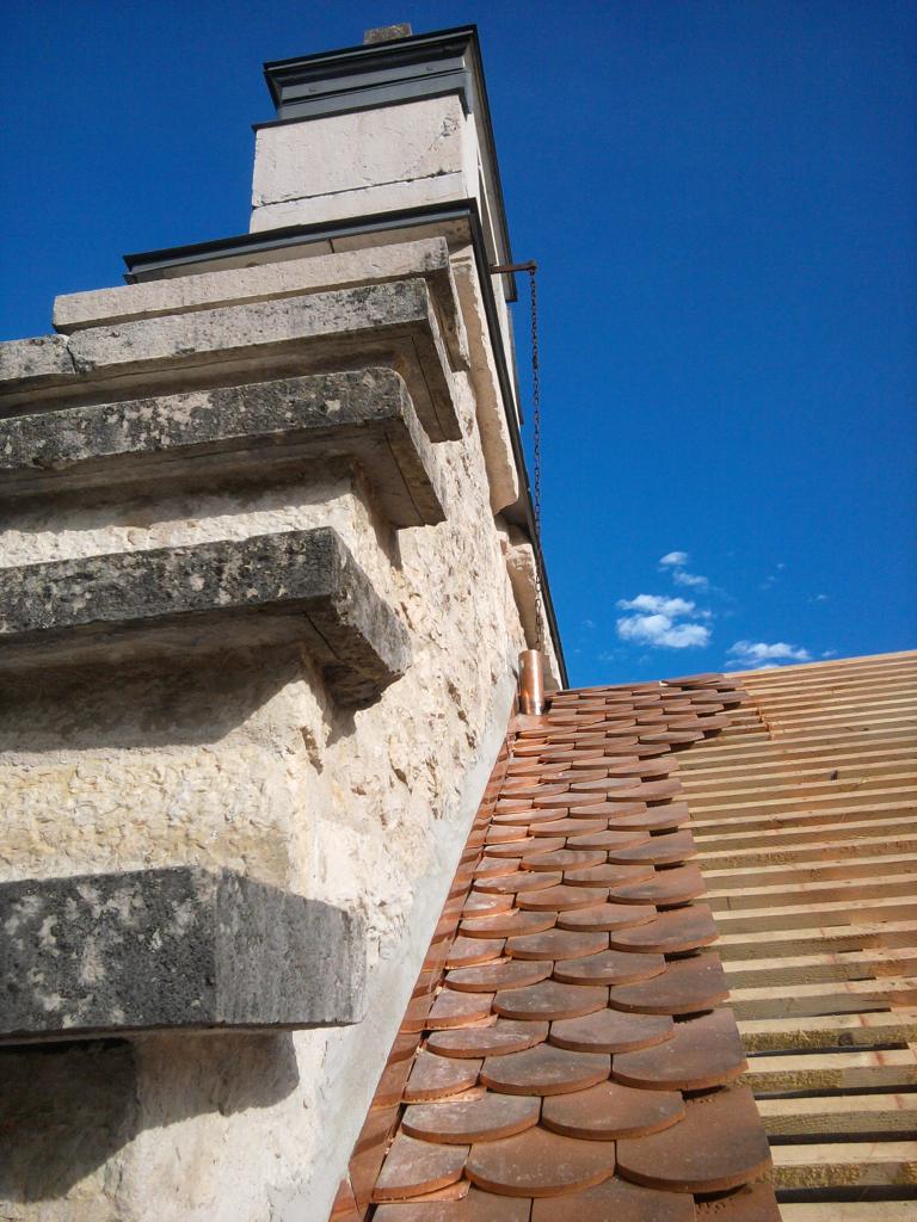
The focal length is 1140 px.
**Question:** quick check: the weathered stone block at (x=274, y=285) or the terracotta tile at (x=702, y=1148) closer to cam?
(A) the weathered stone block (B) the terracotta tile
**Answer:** (B) the terracotta tile

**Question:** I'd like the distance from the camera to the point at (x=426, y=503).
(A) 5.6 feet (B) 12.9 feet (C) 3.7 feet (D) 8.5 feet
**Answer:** (A) 5.6 feet

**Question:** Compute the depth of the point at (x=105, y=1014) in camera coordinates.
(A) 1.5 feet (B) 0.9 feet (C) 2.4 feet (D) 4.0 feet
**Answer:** (D) 4.0 feet

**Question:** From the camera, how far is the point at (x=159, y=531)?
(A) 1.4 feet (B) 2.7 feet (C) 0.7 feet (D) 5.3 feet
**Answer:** (D) 5.3 feet

